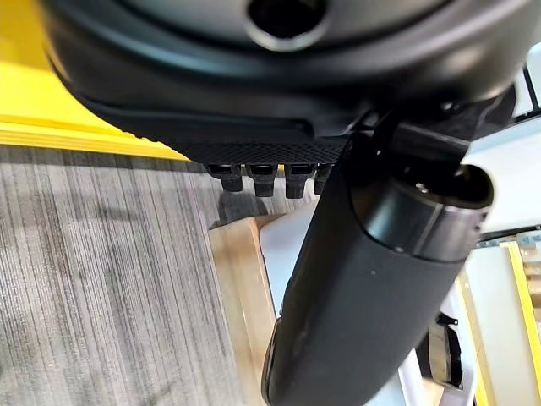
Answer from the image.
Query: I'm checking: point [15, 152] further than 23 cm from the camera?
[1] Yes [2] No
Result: [1]
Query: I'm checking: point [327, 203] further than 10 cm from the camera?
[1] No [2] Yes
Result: [1]
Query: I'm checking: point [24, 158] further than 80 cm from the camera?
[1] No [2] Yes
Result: [1]
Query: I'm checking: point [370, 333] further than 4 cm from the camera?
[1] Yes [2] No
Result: [1]
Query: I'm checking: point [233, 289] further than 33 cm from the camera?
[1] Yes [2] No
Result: [1]
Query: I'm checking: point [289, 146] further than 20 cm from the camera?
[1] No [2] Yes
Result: [1]
